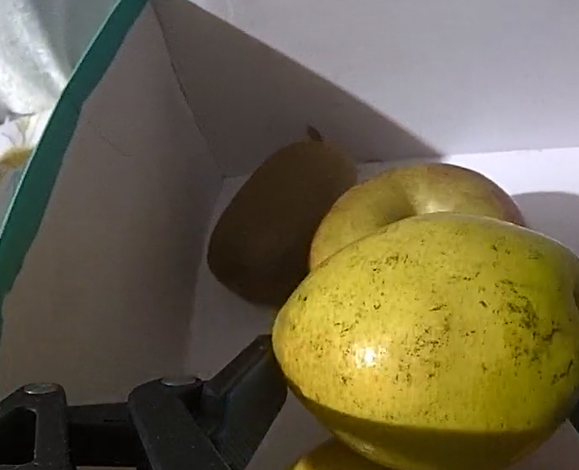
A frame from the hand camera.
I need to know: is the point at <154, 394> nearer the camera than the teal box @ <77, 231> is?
Yep

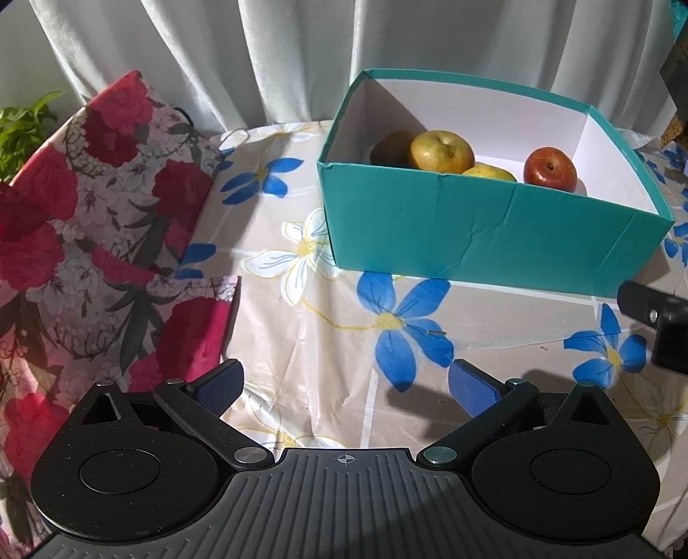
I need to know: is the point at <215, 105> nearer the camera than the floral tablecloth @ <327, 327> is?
Nope

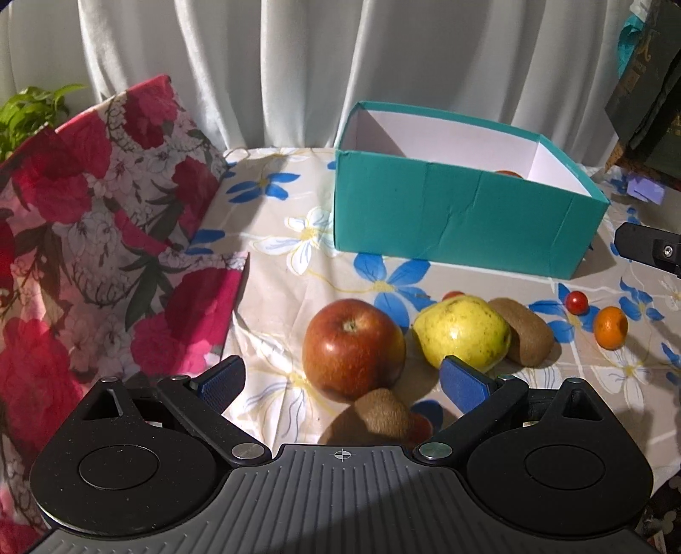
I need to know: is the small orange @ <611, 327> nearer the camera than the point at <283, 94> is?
Yep

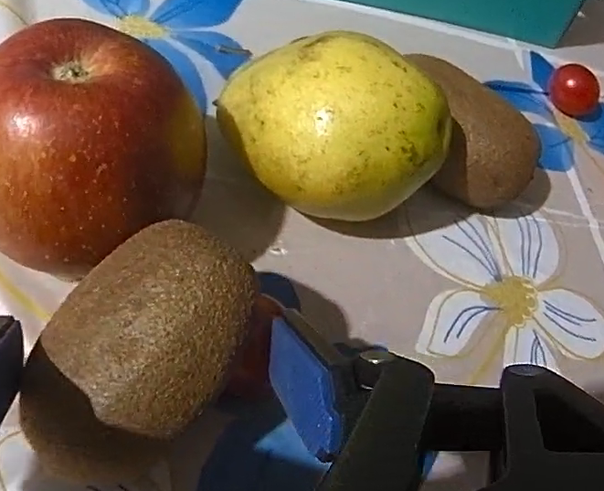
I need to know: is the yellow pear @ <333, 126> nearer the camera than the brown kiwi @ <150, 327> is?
Nope

